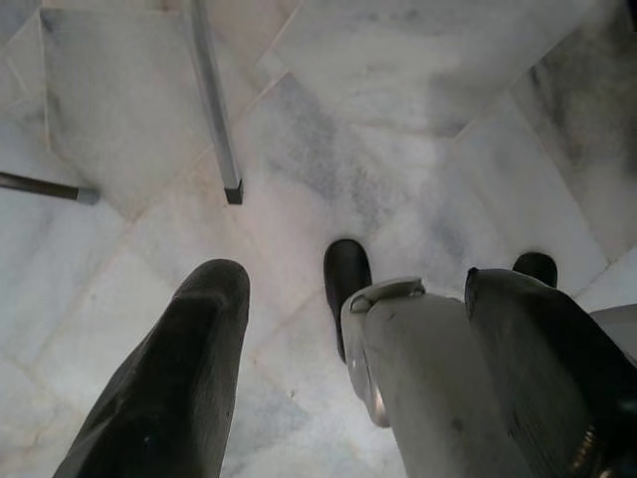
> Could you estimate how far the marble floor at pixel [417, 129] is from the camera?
~61.7 cm
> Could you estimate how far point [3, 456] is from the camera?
~66.0 cm
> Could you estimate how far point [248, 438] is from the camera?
~65.2 cm
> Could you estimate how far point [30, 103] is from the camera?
~61.1 cm
